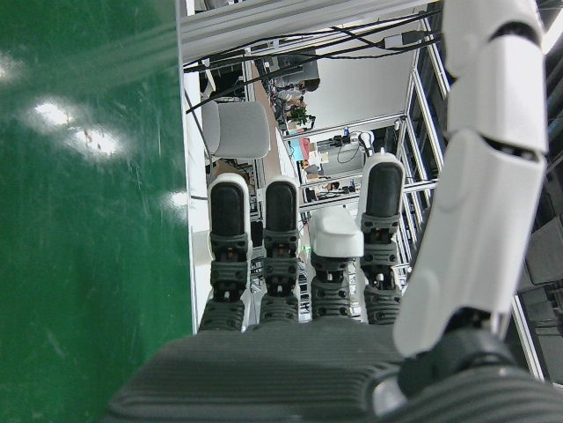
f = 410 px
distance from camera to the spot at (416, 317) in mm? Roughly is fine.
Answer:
100 mm
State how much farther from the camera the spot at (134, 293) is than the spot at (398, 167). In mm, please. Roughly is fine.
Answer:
51 mm
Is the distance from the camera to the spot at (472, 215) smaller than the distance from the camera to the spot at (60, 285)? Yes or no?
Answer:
yes
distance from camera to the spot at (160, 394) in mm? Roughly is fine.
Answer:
99 mm
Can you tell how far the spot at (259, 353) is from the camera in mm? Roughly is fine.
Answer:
111 mm
